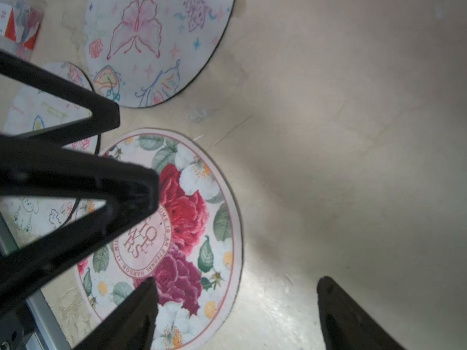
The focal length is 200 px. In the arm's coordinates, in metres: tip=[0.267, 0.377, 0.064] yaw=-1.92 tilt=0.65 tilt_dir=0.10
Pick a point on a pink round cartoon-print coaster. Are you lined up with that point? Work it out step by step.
Pink round cartoon-print coaster: pixel (151, 41)
Going straight down, the gripper lands at: (261, 262)
Offset right in the image ≈ -0.100 m
Offset up in the image ≈ 0.175 m
Image right, in the arm's axes = (cos(yaw), sin(yaw)) = (cos(-1.92), sin(-1.92)) = (-0.342, -0.940)
Image up, in the arm's axes = (-sin(yaw), cos(yaw)) = (0.940, -0.342)
Move = offset right × image right + offset up × image up = -0.100 × (-0.342, -0.940) + 0.175 × (0.940, -0.342) = (0.199, 0.034) m
Target = tip + move = (0.267, 0.377) + (0.199, 0.034) = (0.466, 0.411) m
Distance to move = √(0.199² + 0.034²) = 0.202 m
Lined up (within 0.02 m)? 0.202 ≥ 0.02, so no
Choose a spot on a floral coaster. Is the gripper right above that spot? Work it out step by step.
Floral coaster: pixel (37, 111)
Going straight down, the gripper lands at: (261, 262)
Offset right in the image ≈ -0.264 m
Offset up in the image ≈ 0.137 m
Image right, in the arm's axes = (cos(yaw), sin(yaw)) = (cos(-1.92), sin(-1.92)) = (-0.342, -0.940)
Image up, in the arm's axes = (-sin(yaw), cos(yaw)) = (0.940, -0.342)
Move = offset right × image right + offset up × image up = -0.264 × (-0.342, -0.940) + 0.137 × (0.940, -0.342) = (0.219, 0.201) m
Target = tip + move = (0.267, 0.377) + (0.219, 0.201) = (0.486, 0.578) m
Distance to move = √(0.219² + 0.201²) = 0.297 m
Lined up (within 0.02 m)? 0.297 ≥ 0.02, so no
